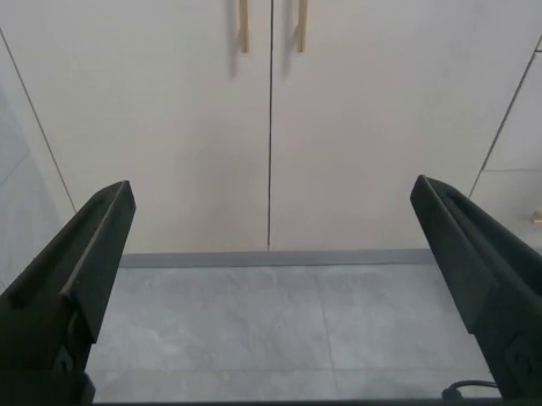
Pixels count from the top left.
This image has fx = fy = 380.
Please verify whether the lens is less than 2000mm from the doors seen at (x=375, y=123). True or false?

True.

Please report the distance between the lens and the point at (x=505, y=39).

602mm.

Can you tell how far the point at (x=270, y=164) is from the camera?

725mm.

nearer the camera? the point at (x=271, y=56) or the point at (x=405, y=215)

The point at (x=271, y=56).

distance from camera to the point at (x=140, y=243)?

833mm.

